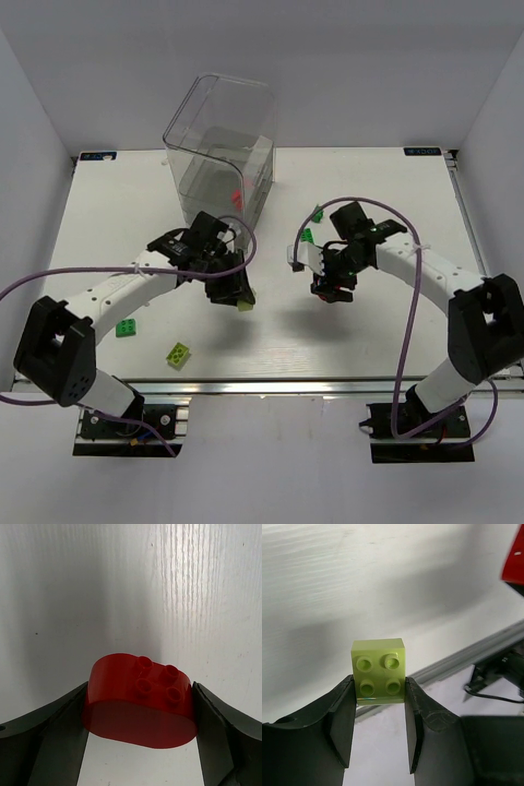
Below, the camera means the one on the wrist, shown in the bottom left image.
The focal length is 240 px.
Q1. Compute the depth of the rounded red brick at (x=138, y=702) in camera coordinates. Tell me briefly.
A1. About 108 millimeters from the camera.

Q2. Jaw opening for the rounded red brick at (x=138, y=702)? Tell me briefly.
A2. Looks like 55 millimeters.

